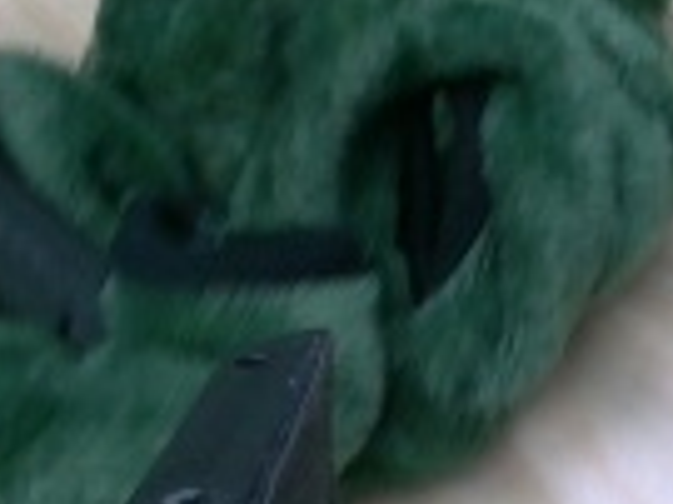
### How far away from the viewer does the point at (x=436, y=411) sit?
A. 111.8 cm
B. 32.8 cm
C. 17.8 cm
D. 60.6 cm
C

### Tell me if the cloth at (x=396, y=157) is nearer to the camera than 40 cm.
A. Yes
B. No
A

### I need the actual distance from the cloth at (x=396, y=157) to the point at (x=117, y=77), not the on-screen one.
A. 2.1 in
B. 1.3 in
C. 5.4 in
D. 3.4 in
A

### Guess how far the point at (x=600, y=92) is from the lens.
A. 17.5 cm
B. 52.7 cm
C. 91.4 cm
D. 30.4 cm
A

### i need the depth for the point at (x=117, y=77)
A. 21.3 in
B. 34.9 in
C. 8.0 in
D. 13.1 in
C

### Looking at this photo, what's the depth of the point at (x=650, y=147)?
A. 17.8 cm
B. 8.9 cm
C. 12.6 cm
A

